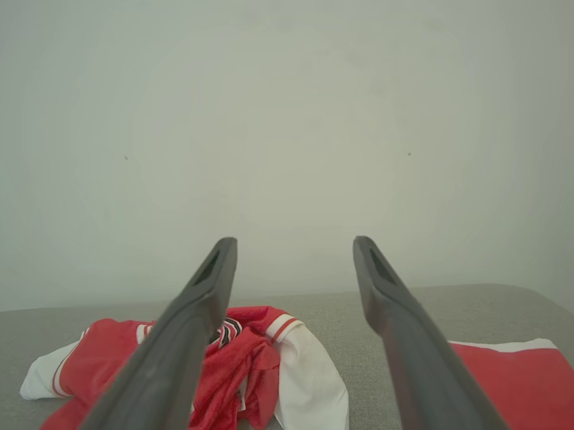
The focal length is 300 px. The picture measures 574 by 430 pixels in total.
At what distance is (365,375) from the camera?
0.302 metres

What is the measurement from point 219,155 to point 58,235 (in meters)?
0.421

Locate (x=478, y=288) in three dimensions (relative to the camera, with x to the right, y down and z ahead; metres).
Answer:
(0.310, 0.119, 0.459)

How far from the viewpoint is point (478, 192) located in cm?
54.2

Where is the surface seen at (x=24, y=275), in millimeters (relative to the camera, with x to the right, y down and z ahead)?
(-627, 145, 715)

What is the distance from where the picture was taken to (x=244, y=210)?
60.3 centimetres

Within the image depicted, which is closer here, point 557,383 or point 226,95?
point 557,383

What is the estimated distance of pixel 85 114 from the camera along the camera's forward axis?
0.586 m

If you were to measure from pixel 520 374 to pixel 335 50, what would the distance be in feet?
1.695

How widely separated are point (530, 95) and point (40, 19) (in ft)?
2.975

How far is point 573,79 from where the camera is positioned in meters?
0.472

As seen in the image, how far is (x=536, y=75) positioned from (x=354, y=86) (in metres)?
0.320

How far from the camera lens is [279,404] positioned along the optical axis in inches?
9.75

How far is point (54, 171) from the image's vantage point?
0.629 m

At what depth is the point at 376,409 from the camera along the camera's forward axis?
0.873 ft

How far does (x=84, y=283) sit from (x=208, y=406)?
0.618m

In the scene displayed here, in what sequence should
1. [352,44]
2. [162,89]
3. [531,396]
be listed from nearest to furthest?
[531,396]
[352,44]
[162,89]

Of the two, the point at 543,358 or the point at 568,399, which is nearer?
the point at 568,399

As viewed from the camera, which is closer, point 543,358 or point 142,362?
point 142,362

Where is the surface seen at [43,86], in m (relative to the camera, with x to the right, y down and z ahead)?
(-0.477, -0.251, 0.580)

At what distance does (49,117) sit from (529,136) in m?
0.923

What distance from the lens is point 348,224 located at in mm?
586

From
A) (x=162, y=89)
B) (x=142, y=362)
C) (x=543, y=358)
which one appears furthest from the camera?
(x=162, y=89)
